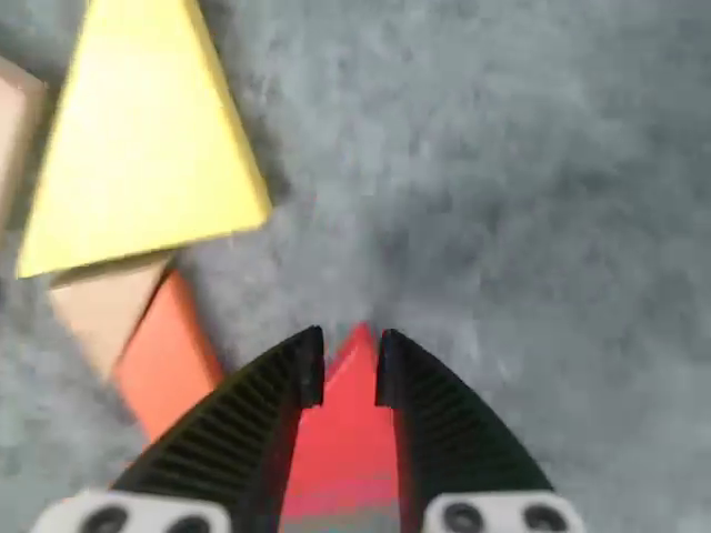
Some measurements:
**Question:** Compared to the yellow triangle at 139,156, how much farther from the lens is the spot at pixel 218,303?
**Answer:** Around 2.9cm, I think.

**Question:** How much distance separates the camera from the spot at pixel 546,76?
**Answer:** Roughly 11.0cm.

**Question:** I'm checking: the spot at pixel 568,161 further than 20cm from the camera? (Y/N)
**Answer:** N

**Question:** Along the viewing direction, how far away is the spot at pixel 691,59?
**Answer:** Depth: 10.8cm.

**Question:** Is the spot at pixel 293,177 further away from the camera than the spot at pixel 620,380? (Y/N)
**Answer:** N

**Question:** How much is the distance from the yellow triangle at 139,156 to the spot at pixel 546,76?
**Answer:** About 9.1cm, straight-line.

**Question:** Find the depth of the spot at pixel 689,102.
**Answer:** The spot at pixel 689,102 sits about 11.2cm away.

**Question:** Give an estimate of the distance between the spot at pixel 218,303 and the spot at pixel 568,161.
**Answer:** Estimated: 9.8cm.

